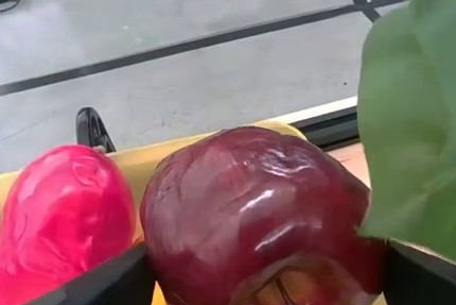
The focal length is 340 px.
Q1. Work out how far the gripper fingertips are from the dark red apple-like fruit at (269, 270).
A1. 2.8 cm away.

